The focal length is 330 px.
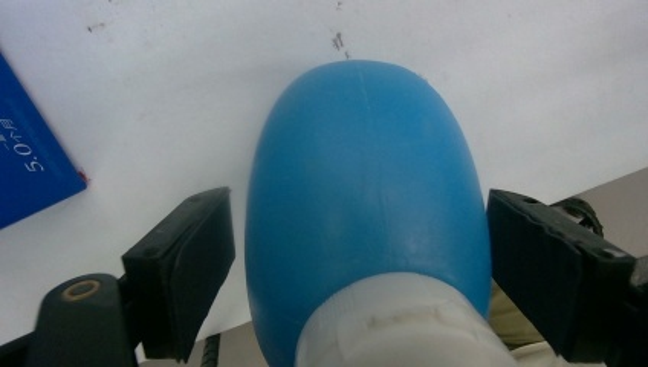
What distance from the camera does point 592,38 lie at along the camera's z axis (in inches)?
8.44

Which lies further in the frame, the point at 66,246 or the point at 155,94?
the point at 66,246

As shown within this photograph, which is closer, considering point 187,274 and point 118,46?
point 187,274

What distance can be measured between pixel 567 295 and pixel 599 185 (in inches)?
9.37

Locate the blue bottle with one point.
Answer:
(366,207)

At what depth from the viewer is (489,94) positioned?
0.220 m

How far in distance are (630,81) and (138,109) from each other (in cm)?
32.6

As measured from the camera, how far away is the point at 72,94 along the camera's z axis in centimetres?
20.1

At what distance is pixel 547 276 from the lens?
0.074 metres

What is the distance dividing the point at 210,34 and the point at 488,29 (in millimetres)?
172

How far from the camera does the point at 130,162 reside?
21.6cm

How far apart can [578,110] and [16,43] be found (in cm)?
35.8

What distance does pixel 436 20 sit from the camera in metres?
0.205

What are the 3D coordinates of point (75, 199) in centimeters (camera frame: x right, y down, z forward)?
(-16.6, 1.0, 21.9)

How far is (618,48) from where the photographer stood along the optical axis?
21.7cm

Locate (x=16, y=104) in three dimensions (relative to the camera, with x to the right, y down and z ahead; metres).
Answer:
(-0.174, -0.045, 0.186)

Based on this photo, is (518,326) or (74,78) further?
(518,326)

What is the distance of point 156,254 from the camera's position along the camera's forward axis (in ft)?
0.215
